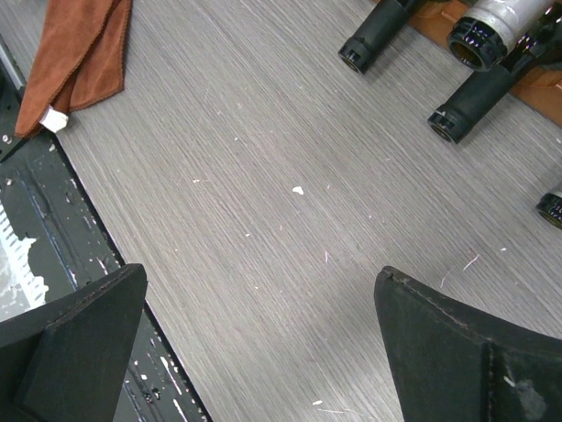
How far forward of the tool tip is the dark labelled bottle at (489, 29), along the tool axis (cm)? I'd say 9.9 centimeters.
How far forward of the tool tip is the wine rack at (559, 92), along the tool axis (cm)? I'd say 15.6 centimeters.
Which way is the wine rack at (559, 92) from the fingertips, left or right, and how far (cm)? For the wine rack at (559, 92): 20.3 centimeters to the right.
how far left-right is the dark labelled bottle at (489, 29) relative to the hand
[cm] 10.5 centimeters to the right to line up with the dark labelled bottle at (489, 29).
